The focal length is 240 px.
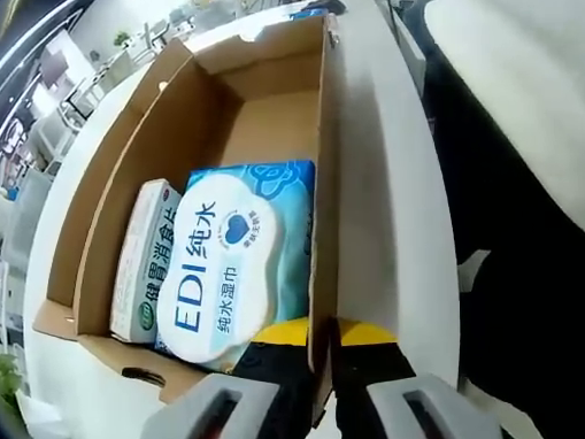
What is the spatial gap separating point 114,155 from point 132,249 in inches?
8.28

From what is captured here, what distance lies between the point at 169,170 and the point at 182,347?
152mm

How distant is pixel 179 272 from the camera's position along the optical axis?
0.128m

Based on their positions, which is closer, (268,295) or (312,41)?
(268,295)

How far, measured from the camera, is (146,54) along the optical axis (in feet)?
6.766

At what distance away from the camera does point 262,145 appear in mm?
234

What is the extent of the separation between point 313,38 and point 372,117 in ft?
0.337

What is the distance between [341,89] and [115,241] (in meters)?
0.266

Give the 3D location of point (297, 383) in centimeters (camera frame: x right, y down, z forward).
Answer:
(0.0, 5.0, 6.2)

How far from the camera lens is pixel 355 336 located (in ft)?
0.279

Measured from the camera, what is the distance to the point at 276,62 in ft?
0.737

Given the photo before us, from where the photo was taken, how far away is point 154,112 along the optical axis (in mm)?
178

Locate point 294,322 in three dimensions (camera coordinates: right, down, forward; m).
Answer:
(0.000, 0.045, 0.099)

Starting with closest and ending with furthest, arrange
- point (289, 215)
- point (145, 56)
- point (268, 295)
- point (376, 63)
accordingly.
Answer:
point (268, 295)
point (289, 215)
point (376, 63)
point (145, 56)

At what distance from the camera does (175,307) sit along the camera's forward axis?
0.399 feet

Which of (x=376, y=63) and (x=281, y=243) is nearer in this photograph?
(x=281, y=243)

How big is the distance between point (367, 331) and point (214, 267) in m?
0.082

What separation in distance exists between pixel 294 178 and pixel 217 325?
0.093m

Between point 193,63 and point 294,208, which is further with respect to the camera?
point 193,63

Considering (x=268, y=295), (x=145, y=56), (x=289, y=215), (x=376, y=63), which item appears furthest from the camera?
(x=145, y=56)

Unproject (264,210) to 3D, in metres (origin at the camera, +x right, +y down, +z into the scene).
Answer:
(-0.015, -0.005, 0.130)

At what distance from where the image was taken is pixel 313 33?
0.619ft

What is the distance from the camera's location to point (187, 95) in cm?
21.5
